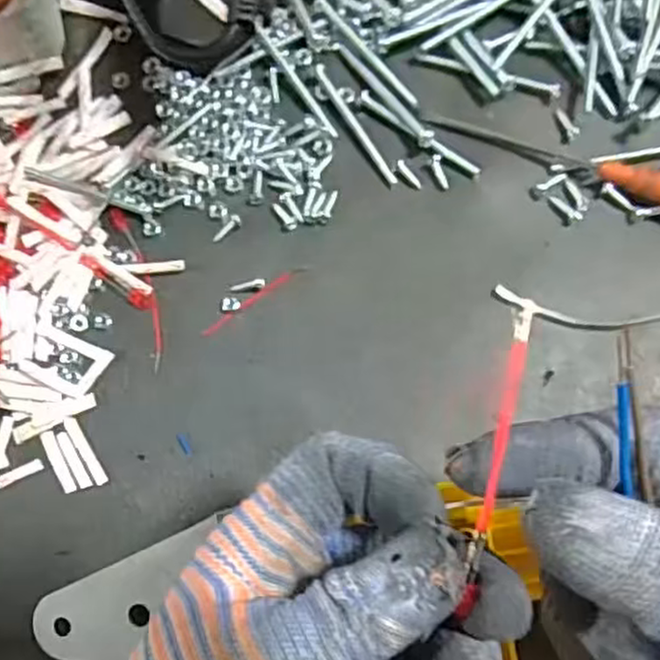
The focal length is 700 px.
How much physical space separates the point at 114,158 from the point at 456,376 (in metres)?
0.17

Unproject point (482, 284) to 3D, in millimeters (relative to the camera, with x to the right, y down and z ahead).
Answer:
(58, -13, 300)

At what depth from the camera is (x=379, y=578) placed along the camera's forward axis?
15.6 cm

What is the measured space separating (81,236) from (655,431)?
238 mm

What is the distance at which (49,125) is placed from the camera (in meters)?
0.33

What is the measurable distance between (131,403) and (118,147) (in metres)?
0.11

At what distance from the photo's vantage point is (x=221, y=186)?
316mm

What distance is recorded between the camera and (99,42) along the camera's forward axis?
33.5cm

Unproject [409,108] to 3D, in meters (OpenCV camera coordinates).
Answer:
(0.029, -0.082, 0.318)

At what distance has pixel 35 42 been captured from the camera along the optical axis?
32.1cm

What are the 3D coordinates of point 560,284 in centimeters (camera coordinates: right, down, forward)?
(8.7, -1.2, 29.7)

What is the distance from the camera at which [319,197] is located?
31.2 centimetres

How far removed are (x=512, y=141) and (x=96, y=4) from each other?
187mm

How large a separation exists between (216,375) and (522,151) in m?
0.15

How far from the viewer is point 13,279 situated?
0.30 meters

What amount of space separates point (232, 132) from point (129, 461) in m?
0.14

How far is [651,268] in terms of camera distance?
0.30 metres

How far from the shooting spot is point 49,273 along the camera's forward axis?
306 millimetres
